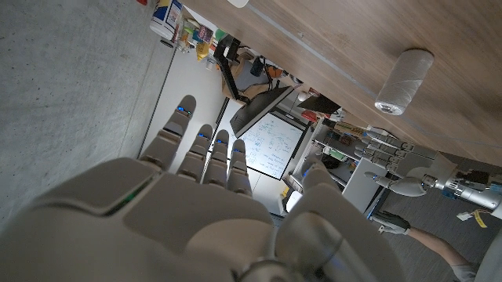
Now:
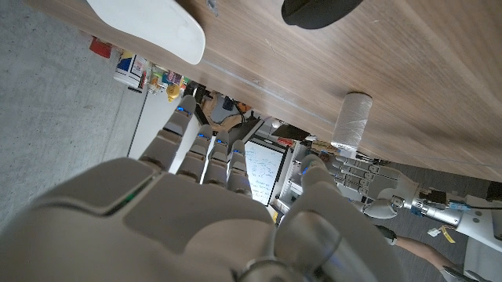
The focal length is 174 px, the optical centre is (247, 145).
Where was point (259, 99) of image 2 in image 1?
[295, 58]
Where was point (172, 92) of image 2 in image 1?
[202, 50]
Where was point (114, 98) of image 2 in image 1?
[145, 51]
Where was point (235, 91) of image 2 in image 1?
[272, 47]
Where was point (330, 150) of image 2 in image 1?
[354, 133]
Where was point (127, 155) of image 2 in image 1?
[152, 114]
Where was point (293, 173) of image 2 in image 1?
[310, 152]
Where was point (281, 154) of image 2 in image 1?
[300, 131]
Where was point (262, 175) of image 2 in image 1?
[278, 149]
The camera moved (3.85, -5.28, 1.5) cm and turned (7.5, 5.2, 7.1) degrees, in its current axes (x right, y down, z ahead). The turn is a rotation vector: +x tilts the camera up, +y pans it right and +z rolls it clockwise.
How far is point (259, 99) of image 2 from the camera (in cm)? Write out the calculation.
In image 1: (295, 58)
Lens distortion: small, but non-square pixels can throw off triangulation
Depth by eye: about 60.9 cm
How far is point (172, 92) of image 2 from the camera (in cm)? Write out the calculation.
In image 1: (202, 50)
Lens distortion: small, but non-square pixels can throw off triangulation
Depth by eye: about 129.0 cm
